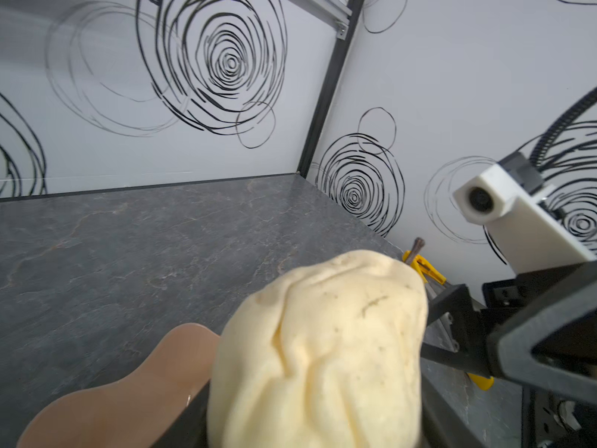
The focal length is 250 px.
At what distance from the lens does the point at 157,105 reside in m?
0.509

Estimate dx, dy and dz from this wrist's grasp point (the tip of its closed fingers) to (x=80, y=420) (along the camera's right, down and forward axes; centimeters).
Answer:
(-16.2, 7.8, 9.6)

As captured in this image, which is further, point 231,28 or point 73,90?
point 231,28

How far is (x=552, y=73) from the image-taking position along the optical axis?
0.434 metres

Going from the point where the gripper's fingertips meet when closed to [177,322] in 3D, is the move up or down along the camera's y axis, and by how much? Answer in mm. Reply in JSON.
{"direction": "down", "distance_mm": 62}

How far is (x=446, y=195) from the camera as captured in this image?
1.936ft

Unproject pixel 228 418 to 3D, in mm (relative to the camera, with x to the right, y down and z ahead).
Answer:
(-16, 41, 57)

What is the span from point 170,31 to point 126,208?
299mm

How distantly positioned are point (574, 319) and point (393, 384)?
4.07 inches

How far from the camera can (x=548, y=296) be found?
106mm

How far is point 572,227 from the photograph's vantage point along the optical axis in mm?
446

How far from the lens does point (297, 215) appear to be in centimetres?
61.5

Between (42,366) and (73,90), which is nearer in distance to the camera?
(42,366)

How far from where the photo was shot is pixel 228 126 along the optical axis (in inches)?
24.63

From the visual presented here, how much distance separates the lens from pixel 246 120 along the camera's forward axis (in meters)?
0.650

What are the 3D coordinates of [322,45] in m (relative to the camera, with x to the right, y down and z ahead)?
(0.067, -0.450, 0.678)

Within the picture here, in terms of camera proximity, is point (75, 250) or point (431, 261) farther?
point (431, 261)

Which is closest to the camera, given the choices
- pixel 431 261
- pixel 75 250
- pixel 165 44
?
pixel 75 250

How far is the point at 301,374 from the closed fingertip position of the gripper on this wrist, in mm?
42

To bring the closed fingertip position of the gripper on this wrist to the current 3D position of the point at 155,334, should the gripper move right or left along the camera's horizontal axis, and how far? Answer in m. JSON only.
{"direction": "left", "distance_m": 0.173}

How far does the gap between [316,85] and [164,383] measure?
2.423ft

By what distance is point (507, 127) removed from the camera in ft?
1.608

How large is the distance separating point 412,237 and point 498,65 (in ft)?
1.298

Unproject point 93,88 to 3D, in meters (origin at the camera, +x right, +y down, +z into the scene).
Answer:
(-0.330, -0.206, 0.439)

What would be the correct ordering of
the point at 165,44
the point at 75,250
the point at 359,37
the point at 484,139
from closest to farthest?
the point at 75,250
the point at 165,44
the point at 484,139
the point at 359,37

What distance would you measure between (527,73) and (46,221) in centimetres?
85.7

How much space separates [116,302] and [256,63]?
52.6 centimetres
